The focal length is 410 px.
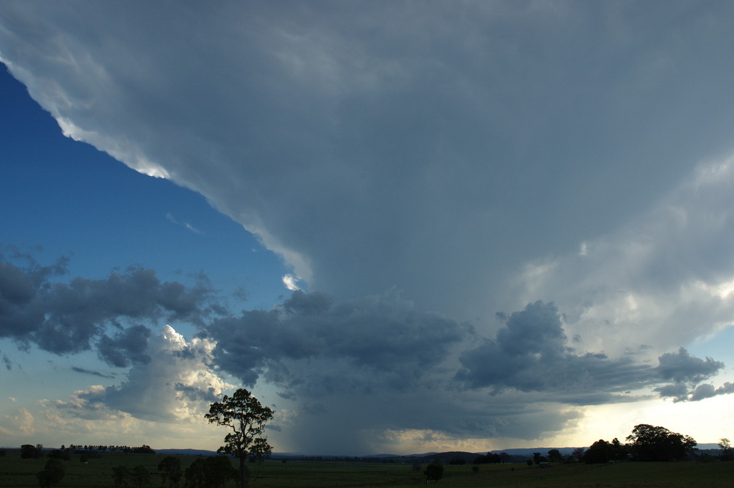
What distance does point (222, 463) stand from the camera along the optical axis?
73.4 metres

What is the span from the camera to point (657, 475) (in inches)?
2964

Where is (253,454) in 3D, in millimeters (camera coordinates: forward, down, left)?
(54846, 28635, 15174)

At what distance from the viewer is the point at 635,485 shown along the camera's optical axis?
2161 inches

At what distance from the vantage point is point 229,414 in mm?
54694

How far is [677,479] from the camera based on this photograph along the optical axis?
6400 centimetres

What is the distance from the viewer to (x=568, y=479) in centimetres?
7653

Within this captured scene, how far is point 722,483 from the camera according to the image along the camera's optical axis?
5217 cm

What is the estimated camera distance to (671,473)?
256ft

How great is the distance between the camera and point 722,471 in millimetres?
71072
